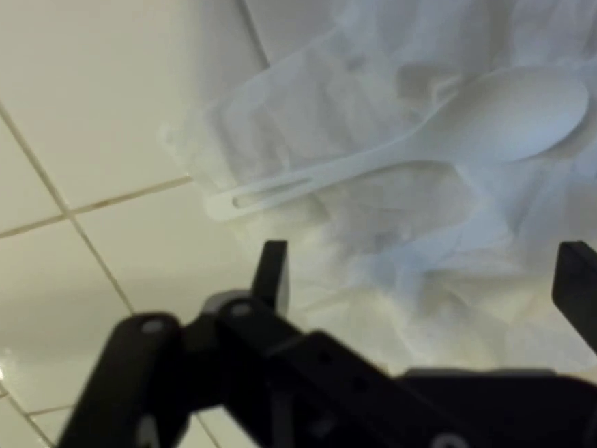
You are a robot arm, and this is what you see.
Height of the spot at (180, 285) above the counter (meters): 0.00
